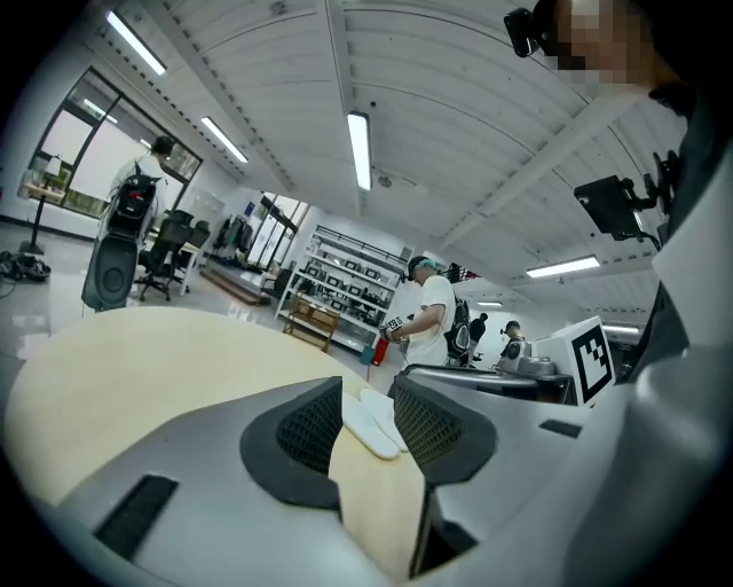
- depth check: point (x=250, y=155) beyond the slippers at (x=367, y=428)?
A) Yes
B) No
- A) Yes
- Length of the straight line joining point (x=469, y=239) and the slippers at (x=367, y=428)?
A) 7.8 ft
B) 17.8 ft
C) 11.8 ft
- C) 11.8 ft
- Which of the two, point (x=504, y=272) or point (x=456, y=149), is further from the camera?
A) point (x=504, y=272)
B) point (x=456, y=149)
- A) point (x=504, y=272)
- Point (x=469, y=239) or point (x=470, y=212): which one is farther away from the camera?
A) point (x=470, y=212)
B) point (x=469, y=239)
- B) point (x=469, y=239)
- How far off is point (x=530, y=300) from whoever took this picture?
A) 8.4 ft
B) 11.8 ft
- B) 11.8 ft
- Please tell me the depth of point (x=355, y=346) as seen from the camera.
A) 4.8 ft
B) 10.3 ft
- B) 10.3 ft
